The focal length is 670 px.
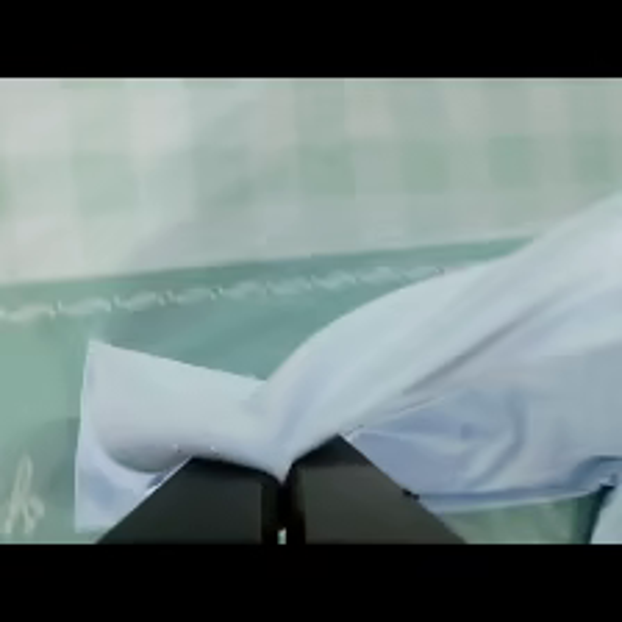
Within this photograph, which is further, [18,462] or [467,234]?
[467,234]

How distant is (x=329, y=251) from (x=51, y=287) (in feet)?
0.616

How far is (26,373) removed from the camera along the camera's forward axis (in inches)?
16.14

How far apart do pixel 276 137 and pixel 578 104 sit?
259mm

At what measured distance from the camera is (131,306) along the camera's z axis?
431 mm

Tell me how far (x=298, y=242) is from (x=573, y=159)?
24.5 cm

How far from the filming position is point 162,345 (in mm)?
436

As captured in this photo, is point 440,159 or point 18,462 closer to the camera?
point 18,462

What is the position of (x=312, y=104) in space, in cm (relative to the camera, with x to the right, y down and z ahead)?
(1.6, -15.5, 47.4)

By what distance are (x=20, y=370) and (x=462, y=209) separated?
33.2cm

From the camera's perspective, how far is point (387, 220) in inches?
19.18

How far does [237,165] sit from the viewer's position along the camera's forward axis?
0.456 m

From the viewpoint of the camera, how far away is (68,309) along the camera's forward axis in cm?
41.9

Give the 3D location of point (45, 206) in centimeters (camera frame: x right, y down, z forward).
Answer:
(-15.3, -7.2, 41.9)

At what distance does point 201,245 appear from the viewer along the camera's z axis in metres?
0.447

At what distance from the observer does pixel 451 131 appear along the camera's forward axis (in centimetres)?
50.5

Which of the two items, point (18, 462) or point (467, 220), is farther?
point (467, 220)

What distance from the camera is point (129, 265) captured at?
0.432m

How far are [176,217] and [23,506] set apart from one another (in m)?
0.205

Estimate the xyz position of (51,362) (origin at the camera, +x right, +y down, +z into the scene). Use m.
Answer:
(-0.148, 0.025, 0.415)

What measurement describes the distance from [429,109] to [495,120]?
0.058 meters
